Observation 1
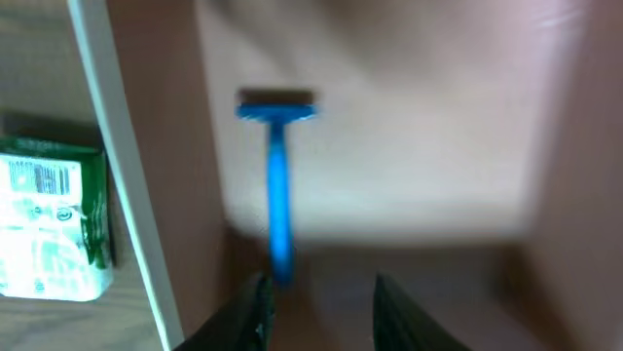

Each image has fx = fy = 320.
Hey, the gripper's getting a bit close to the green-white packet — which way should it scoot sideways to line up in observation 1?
Left
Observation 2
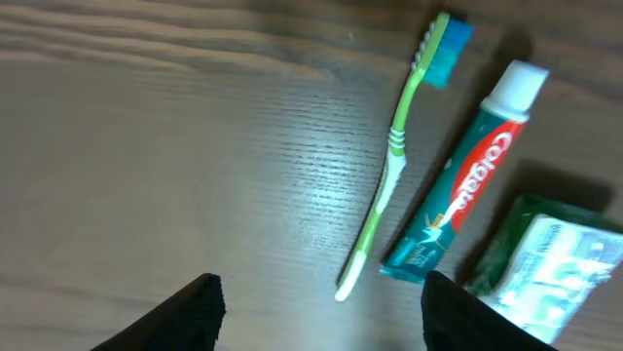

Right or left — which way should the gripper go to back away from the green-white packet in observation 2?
Left
